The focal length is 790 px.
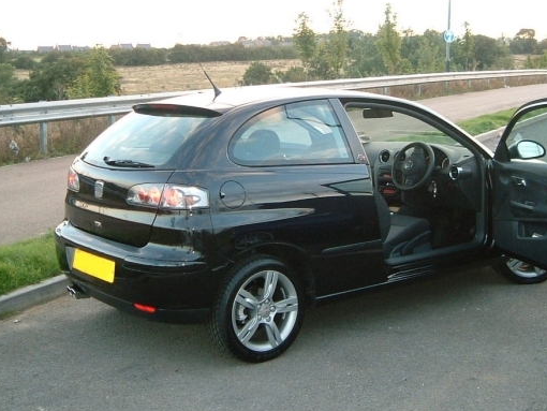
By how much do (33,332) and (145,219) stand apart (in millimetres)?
1405

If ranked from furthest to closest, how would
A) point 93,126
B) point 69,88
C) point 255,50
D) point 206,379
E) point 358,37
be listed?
point 358,37, point 255,50, point 69,88, point 93,126, point 206,379

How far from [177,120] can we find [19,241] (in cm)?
273

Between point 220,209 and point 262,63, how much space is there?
87.3 feet

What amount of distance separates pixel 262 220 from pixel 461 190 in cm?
189

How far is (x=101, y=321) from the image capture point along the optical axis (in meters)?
5.52

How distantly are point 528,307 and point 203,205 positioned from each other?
2689 mm

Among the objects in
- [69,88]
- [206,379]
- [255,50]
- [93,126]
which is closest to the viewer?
[206,379]

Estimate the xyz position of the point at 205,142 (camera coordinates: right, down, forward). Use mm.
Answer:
(-402, -374, 4643)

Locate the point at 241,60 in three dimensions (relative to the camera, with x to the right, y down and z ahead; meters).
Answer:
(-1.34, -6.15, 33.34)

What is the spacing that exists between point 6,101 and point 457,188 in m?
14.8

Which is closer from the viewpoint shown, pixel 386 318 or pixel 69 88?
pixel 386 318

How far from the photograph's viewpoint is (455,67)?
208 feet

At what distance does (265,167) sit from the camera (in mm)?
4780

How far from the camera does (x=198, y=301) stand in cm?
448

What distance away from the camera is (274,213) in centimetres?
471

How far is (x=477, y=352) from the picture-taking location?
192 inches

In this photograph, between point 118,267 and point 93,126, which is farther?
point 93,126

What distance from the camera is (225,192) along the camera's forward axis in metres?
4.55

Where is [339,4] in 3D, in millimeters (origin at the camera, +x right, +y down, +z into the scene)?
(2653, -8069, 31516)

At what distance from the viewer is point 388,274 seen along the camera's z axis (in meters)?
5.37

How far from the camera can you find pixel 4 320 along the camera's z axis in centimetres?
554

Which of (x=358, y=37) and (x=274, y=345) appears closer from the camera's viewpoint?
(x=274, y=345)
